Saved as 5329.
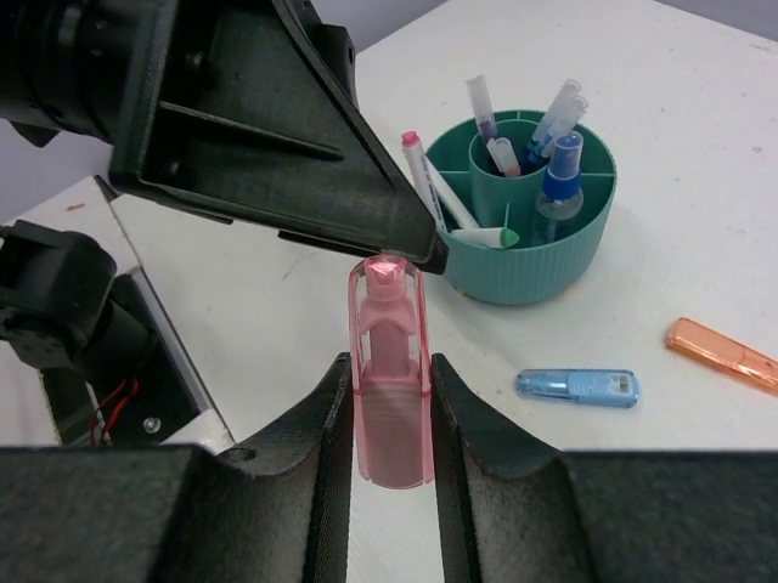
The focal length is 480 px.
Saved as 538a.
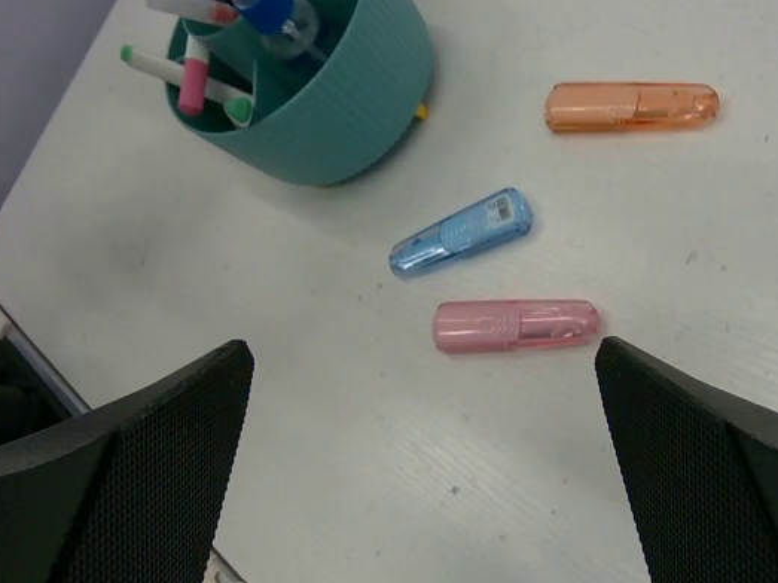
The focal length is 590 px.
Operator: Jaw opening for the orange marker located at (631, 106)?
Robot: Roughly 2.4 cm.
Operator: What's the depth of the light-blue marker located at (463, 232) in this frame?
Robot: Roughly 31.7 cm.
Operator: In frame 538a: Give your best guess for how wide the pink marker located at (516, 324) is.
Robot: About 2.4 cm.
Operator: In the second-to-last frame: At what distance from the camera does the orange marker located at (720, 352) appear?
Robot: The camera is 34.1 cm from the orange marker located at (720, 352).
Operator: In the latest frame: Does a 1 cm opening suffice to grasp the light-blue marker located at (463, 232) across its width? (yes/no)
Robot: No.
